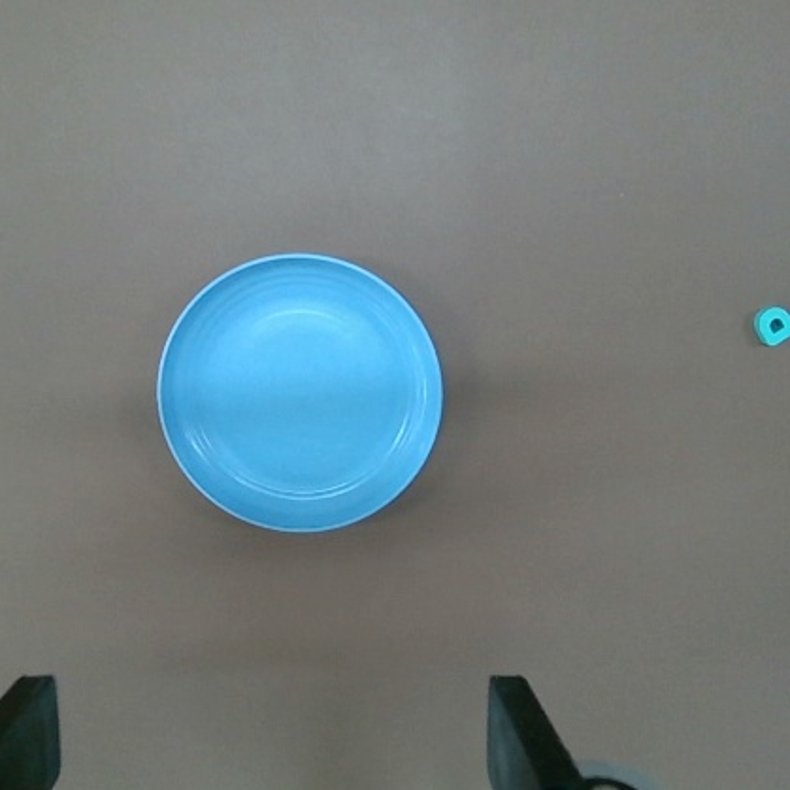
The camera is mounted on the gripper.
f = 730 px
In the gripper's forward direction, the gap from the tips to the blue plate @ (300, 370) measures 14.2 inches.
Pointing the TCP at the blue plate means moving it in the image up.
